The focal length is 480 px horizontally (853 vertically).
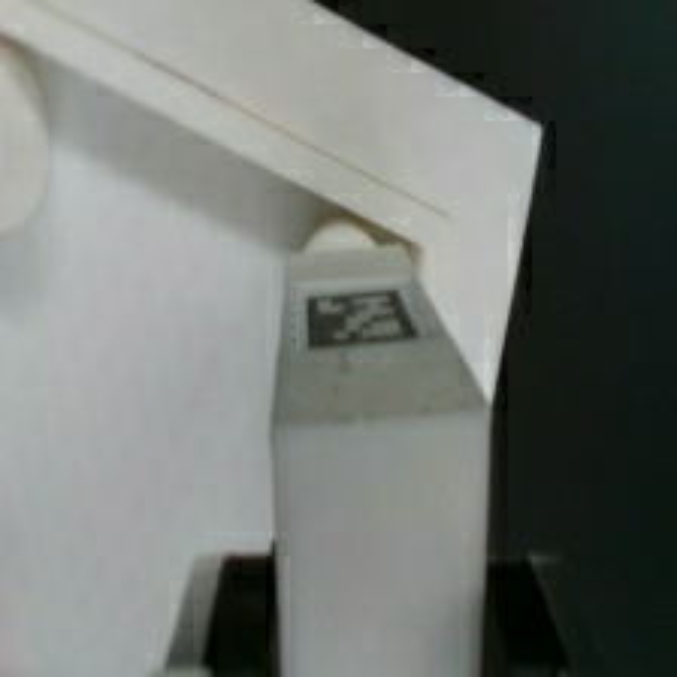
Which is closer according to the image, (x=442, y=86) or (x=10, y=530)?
(x=442, y=86)

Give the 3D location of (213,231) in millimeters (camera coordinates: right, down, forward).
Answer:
(-44, -19, 160)

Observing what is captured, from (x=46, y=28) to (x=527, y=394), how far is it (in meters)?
0.161

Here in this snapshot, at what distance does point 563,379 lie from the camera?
0.553ft

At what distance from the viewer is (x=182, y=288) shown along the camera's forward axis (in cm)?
16.2

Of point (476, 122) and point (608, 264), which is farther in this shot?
point (608, 264)

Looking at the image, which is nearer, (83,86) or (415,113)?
(415,113)

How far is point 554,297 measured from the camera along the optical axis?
0.544 ft

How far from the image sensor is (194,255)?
161mm

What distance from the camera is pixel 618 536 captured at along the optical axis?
175 millimetres

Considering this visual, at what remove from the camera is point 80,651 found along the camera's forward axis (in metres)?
0.174

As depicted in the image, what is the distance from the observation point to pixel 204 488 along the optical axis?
169mm

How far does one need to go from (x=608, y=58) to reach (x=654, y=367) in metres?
0.063

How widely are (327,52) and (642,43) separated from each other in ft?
0.351

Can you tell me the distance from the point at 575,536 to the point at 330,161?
11.9 centimetres

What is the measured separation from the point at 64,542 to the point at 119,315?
0.168 feet

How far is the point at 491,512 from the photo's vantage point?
0.173 meters

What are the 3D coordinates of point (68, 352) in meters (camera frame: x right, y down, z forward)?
(-0.094, 0.004, 0.163)

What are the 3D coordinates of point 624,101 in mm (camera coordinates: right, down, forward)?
(93, -43, 159)

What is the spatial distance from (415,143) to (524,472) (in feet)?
0.273

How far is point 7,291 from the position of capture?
160mm
